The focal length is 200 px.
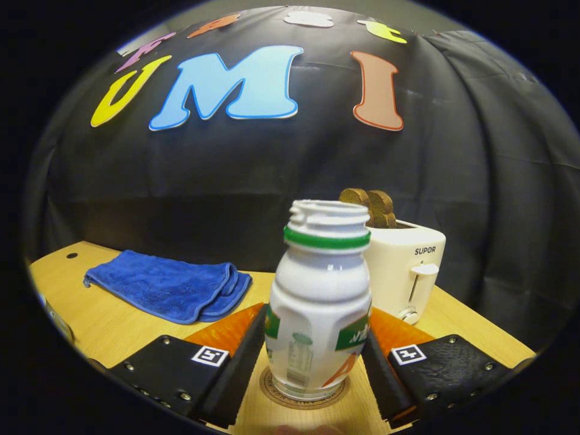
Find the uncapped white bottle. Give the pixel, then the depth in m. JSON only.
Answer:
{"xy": [319, 302], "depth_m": 0.076}

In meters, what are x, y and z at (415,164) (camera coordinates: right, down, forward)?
(0.308, -0.154, 0.393)

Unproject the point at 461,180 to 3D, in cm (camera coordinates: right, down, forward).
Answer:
(44.9, -11.8, 35.1)

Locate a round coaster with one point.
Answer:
(277, 386)

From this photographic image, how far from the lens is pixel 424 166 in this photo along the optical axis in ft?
1.292

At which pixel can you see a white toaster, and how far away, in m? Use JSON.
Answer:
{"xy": [407, 266], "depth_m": 0.165}

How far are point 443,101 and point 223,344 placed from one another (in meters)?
0.731

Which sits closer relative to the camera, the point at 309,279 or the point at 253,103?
the point at 309,279

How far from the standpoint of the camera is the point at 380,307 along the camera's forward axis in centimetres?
17.6

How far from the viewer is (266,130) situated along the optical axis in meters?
0.346

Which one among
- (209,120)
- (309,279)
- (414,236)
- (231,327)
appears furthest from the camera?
(209,120)

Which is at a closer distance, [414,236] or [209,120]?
[414,236]

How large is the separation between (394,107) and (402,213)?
12.42 inches

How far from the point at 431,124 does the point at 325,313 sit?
1.916ft

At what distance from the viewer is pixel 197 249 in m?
0.392

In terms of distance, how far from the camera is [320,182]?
381 mm

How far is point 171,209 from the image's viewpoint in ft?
1.210

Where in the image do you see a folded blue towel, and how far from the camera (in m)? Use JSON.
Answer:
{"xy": [168, 284], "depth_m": 0.259}

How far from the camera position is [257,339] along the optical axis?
9.9 cm

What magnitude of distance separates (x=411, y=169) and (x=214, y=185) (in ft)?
1.484

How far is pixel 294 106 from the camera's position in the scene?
0.339 metres
